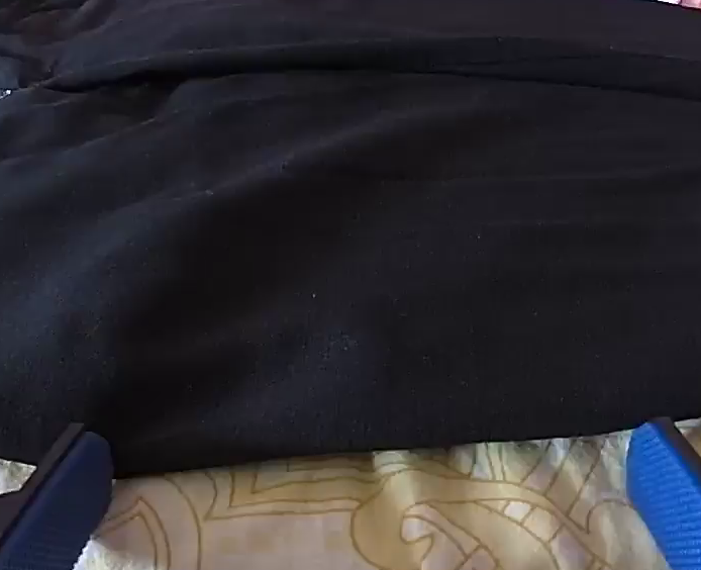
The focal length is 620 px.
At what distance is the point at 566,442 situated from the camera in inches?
4.57

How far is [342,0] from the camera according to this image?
33.7 centimetres

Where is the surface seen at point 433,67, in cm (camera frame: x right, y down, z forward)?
(3.7, -9.6, 26.2)

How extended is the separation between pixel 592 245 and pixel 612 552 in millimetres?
91

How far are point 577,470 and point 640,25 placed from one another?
263 mm

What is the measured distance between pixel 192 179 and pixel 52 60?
17.4cm

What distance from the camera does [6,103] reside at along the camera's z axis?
0.249 metres

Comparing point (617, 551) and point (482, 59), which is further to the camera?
point (482, 59)

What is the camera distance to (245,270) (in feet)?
0.514

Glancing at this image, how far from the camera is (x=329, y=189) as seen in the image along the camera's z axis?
0.186 meters

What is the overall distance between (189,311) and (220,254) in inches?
0.85

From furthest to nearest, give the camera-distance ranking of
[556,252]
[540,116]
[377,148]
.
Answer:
[540,116] → [377,148] → [556,252]

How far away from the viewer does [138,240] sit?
161 mm

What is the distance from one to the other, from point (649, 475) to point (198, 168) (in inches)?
6.42

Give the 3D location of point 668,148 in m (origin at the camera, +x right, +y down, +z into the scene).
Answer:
(0.122, -0.052, 0.211)

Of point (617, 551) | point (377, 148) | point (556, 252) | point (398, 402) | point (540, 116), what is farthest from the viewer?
point (540, 116)

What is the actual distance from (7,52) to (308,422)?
31.7 centimetres

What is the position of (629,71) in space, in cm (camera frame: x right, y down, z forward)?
(13.0, -9.9, 25.7)

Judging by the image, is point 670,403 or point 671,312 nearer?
point 670,403

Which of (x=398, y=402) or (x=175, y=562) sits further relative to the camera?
(x=398, y=402)

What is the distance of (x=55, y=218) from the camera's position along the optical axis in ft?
0.586

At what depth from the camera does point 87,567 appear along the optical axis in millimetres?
101

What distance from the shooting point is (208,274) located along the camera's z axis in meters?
0.153
